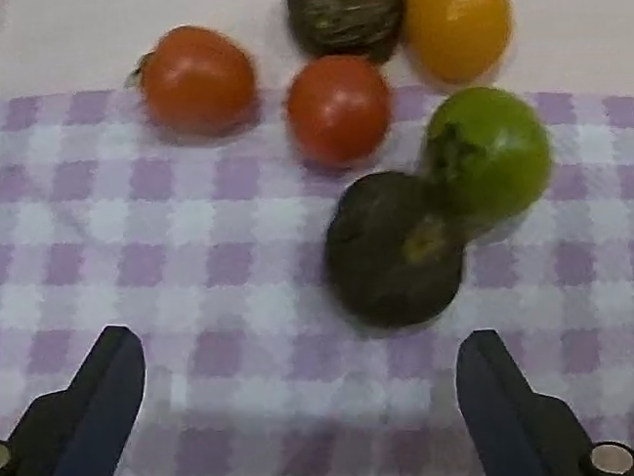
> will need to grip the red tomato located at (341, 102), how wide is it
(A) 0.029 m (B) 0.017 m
(A) 0.029 m
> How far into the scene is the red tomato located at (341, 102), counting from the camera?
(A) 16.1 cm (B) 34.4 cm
(A) 16.1 cm
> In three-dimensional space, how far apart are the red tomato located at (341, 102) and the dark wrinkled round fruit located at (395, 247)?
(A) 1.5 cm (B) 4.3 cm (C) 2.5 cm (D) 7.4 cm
(B) 4.3 cm
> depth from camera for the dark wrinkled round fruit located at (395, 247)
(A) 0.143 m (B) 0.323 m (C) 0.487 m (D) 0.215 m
(A) 0.143 m
